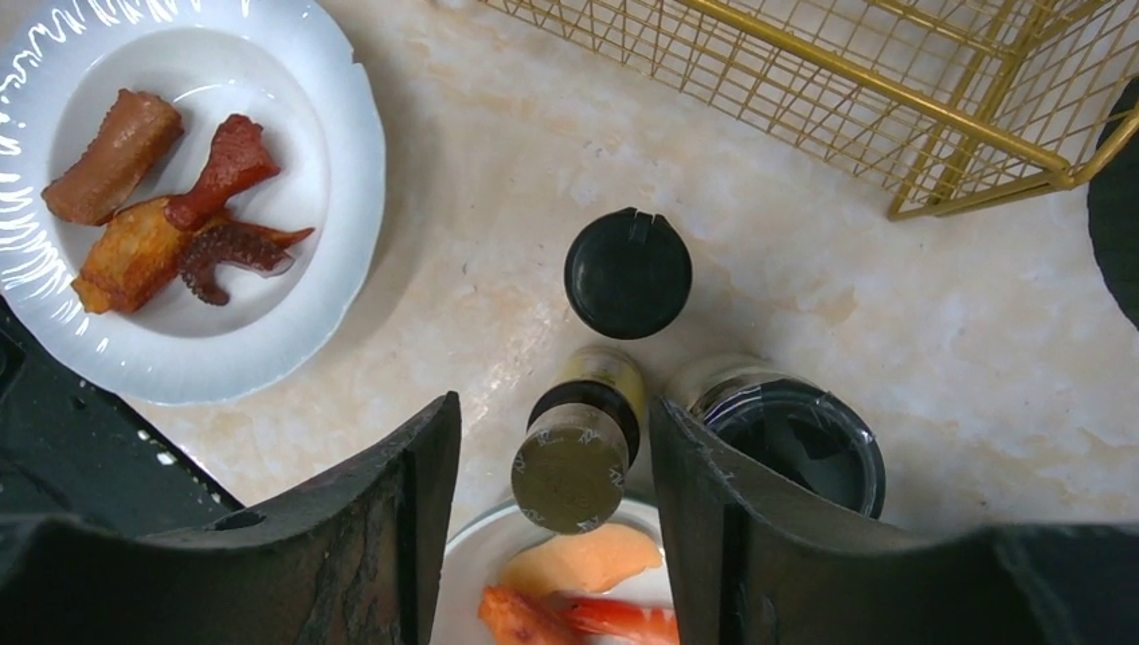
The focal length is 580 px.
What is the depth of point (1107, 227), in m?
0.256
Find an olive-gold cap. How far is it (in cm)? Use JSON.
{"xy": [571, 468], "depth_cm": 13.9}
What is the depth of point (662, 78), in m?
0.281
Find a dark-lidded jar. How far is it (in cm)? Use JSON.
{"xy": [793, 437], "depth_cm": 17.3}
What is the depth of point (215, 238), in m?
0.273
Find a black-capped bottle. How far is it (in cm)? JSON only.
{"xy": [627, 272], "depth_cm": 18.4}
